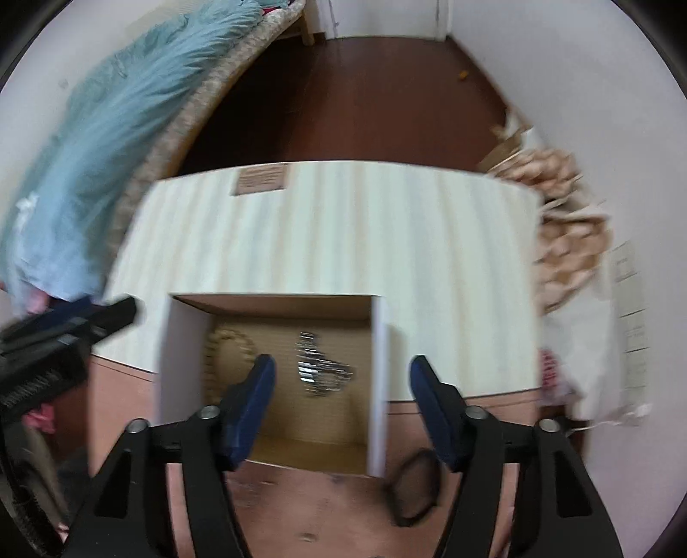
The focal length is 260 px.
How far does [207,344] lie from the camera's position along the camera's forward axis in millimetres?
239

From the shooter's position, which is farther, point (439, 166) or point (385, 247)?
point (439, 166)

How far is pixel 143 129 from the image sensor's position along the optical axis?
1.087 ft

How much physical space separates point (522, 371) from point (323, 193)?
0.922 feet

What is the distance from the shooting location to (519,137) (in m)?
0.549

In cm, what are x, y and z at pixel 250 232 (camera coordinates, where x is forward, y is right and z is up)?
(28.2, -10.3, 6.7)

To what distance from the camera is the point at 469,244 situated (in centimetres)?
24.6

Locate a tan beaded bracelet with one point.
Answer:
(230, 335)

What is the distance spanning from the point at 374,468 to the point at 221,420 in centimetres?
11.0

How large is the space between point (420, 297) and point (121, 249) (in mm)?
508

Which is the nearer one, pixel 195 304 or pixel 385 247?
pixel 195 304

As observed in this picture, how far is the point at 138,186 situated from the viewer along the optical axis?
1.260 ft

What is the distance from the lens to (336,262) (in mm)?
257

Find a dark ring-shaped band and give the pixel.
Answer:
[414,489]

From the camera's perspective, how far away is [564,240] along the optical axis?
45.6 cm

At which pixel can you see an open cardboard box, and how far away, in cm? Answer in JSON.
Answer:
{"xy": [185, 344], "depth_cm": 20.6}

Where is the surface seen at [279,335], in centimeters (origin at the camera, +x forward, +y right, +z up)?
(23.9, -5.8, -4.1)

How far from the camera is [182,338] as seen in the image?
0.203m

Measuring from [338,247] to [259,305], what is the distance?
10.2 centimetres
